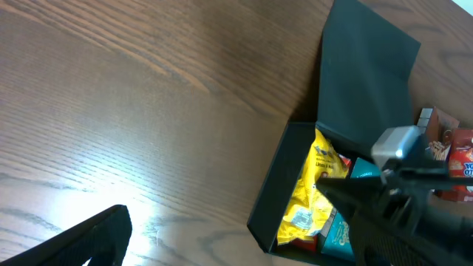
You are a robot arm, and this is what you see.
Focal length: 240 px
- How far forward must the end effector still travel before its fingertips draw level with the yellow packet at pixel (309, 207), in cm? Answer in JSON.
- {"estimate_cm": 17.1}
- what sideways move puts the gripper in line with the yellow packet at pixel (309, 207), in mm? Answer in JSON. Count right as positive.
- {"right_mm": 94}
